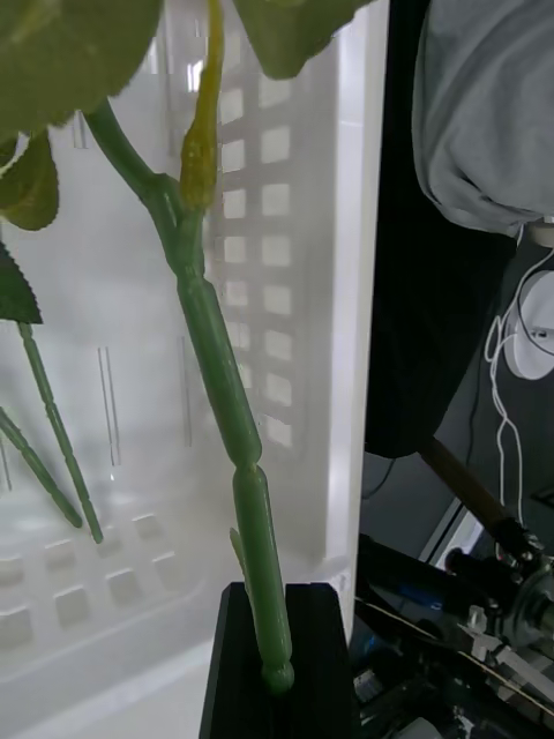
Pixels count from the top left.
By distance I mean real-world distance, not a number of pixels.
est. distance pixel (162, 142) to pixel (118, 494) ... 209 mm
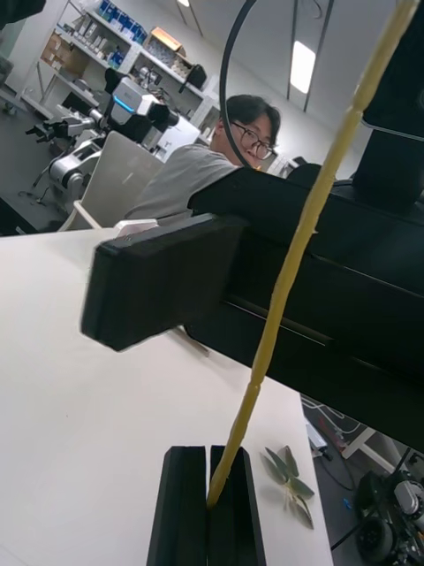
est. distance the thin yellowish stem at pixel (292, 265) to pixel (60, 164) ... 2342 mm
